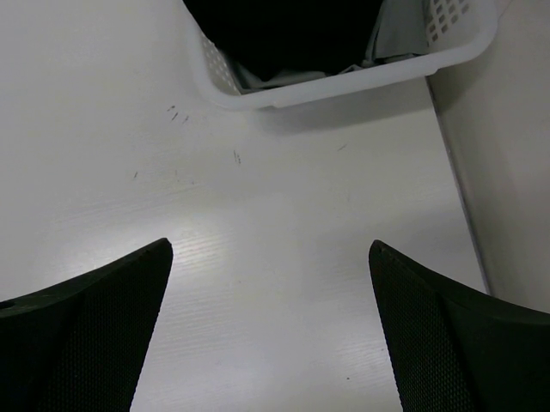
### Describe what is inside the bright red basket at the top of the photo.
The basket is white, not red, and it holds dark and grey items that look like cloth.

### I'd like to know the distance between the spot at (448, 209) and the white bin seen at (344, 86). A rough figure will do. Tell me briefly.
~0.19 meters

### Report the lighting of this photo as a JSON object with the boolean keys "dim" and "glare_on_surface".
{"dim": true, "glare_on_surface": true}

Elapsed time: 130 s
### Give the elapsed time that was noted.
130 seconds

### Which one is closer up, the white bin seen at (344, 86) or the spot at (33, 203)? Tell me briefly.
The white bin seen at (344, 86), I think.

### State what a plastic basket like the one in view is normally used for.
It is normally used for holding and carrying items such as laundry.

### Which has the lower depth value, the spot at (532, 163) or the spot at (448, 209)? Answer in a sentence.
Pretty sure it's the spot at (532, 163).

